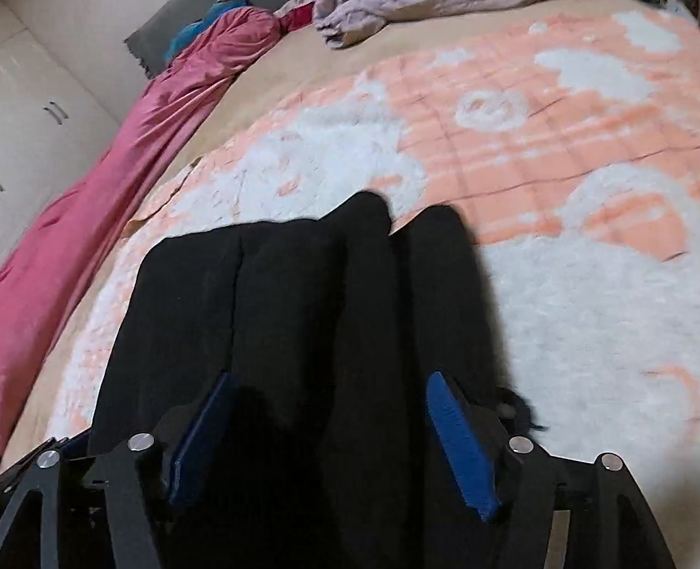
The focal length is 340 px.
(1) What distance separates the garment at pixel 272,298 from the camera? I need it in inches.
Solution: 5.7 inches
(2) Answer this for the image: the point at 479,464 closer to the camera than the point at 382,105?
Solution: yes
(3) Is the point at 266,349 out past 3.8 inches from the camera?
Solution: yes
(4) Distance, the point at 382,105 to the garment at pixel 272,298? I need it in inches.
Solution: 10.4 inches
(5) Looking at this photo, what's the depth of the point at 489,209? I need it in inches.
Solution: 7.3 inches
